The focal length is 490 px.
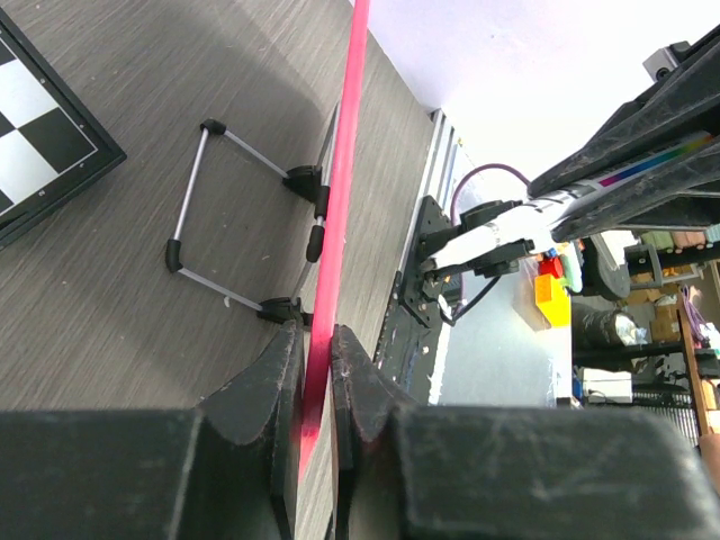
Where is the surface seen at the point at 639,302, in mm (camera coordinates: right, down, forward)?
(2419, 280, 4404)

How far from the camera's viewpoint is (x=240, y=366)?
0.401 m

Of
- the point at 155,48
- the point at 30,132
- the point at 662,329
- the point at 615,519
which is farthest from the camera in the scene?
the point at 662,329

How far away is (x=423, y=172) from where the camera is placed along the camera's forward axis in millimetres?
754

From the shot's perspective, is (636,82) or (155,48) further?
(636,82)

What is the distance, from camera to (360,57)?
18.2cm

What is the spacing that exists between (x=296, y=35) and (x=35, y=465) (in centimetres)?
62.1

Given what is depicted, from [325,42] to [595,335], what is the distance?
3.211 meters

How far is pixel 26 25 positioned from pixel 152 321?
0.745 ft

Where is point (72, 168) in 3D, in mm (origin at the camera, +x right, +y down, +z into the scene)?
(-192, -68, 308)

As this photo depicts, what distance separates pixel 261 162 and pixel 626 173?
1.200 ft

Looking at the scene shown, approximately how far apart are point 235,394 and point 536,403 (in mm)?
886

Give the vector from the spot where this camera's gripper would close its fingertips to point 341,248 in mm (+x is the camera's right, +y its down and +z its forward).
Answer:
(9, -25, -3)

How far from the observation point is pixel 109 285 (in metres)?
0.328

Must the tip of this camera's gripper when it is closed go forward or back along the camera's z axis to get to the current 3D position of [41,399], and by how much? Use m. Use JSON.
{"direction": "forward", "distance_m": 0.129}

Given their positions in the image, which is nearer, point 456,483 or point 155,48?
point 456,483

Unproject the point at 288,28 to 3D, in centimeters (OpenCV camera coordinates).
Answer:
(-8.5, -28.3, 56.5)

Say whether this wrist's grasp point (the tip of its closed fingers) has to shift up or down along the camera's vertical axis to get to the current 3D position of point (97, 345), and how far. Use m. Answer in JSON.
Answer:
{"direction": "down", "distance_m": 0.032}

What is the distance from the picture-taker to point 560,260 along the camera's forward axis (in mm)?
1068

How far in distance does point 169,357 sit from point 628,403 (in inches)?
161.02

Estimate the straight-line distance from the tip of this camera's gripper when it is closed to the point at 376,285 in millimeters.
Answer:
436

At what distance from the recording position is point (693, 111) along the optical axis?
159mm

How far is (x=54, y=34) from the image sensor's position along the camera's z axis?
1.108 feet

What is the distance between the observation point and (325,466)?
0.450 metres

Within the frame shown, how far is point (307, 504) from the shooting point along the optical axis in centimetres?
42.4

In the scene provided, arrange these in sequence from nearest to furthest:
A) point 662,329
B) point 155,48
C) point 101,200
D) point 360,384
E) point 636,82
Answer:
point 360,384
point 101,200
point 155,48
point 636,82
point 662,329

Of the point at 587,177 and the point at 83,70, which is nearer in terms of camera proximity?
the point at 587,177
